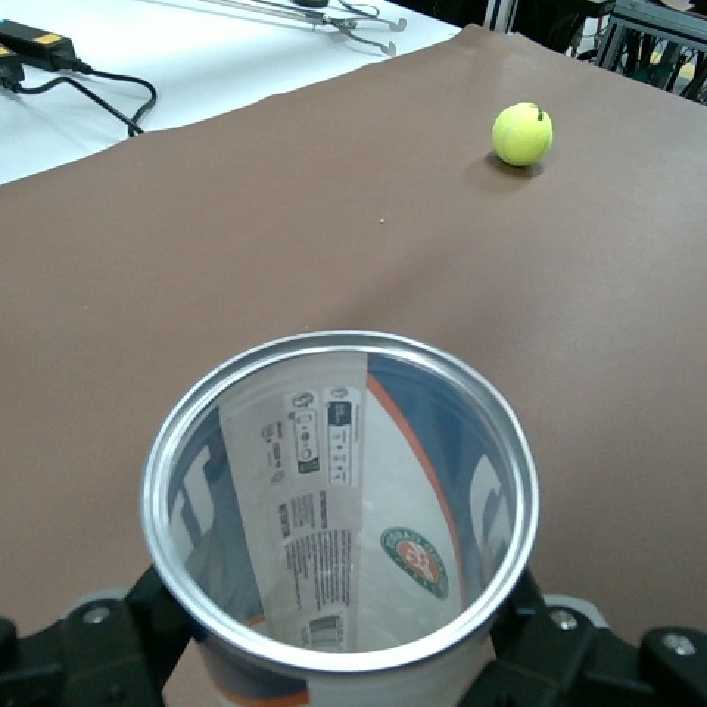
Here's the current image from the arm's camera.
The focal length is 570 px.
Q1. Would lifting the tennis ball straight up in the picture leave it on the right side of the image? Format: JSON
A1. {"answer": "yes"}

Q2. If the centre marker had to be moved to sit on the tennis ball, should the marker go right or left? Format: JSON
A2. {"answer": "right"}

